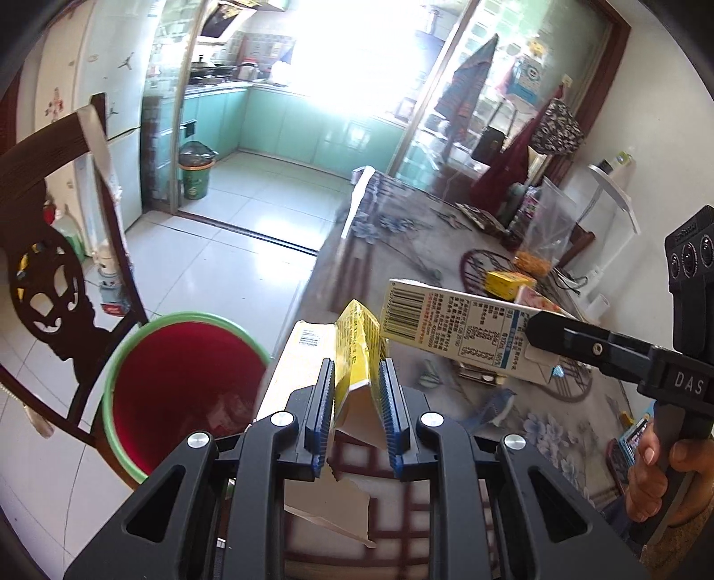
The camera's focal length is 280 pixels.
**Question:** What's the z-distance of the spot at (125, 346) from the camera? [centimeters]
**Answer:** 26.1 cm

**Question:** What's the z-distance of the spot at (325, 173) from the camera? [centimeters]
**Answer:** 255.9 cm

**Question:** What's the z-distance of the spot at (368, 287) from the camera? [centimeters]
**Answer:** 38.2 cm

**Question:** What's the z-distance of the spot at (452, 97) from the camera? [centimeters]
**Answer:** 87.9 cm

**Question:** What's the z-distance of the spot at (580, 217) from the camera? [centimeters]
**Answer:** 80.6 cm

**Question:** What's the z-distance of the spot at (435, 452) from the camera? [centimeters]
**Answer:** 6.8 cm

